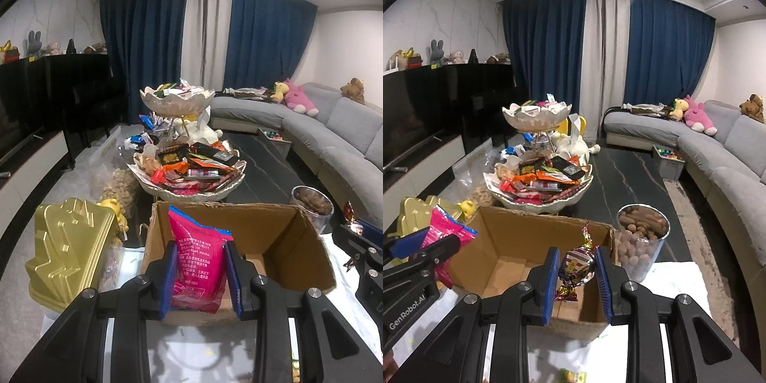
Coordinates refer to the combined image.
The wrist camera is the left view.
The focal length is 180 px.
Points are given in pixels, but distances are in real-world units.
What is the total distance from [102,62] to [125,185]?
2.307 metres

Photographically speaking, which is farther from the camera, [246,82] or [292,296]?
[246,82]

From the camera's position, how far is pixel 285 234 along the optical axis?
0.287 m

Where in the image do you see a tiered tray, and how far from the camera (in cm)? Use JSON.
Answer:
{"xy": [191, 174], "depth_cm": 38.6}

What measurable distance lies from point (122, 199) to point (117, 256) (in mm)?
172

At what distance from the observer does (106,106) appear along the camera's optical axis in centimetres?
173.5

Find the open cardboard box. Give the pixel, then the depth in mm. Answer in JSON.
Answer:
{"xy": [286, 236], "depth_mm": 288}

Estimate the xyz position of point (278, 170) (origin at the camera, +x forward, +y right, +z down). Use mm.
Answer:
(645, 337, -85)

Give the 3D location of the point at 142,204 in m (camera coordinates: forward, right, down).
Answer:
(0.472, -0.133, 0.035)

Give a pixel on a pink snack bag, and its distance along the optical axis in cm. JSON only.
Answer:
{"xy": [198, 265], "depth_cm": 9.9}

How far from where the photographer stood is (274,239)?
0.304 meters

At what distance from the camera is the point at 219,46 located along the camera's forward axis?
1775 millimetres

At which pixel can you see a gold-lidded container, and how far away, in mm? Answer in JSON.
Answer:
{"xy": [67, 250], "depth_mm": 197}

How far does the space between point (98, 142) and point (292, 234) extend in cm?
212.7

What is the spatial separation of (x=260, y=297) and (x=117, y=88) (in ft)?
8.367

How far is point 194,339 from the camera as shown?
22.0 cm

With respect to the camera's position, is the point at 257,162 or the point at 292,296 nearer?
the point at 292,296

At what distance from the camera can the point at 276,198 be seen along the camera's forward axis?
1.685 ft

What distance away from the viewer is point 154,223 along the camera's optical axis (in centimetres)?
23.1

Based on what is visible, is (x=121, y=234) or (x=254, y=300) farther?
(x=121, y=234)

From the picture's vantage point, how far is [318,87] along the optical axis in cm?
169.8
